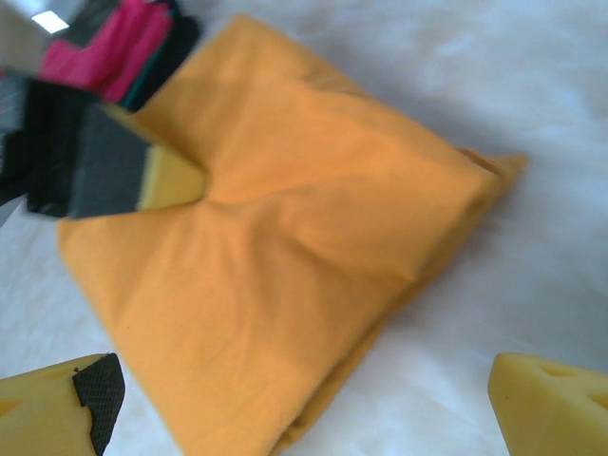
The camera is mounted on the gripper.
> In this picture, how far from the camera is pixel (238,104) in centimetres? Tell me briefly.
I'd estimate 20.8 cm.
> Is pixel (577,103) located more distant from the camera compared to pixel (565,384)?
Yes
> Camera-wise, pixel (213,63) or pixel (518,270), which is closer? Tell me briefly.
I'd say pixel (518,270).
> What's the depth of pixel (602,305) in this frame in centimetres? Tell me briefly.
The depth is 15.3 cm.
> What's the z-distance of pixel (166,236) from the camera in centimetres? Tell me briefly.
Its depth is about 20.6 cm.
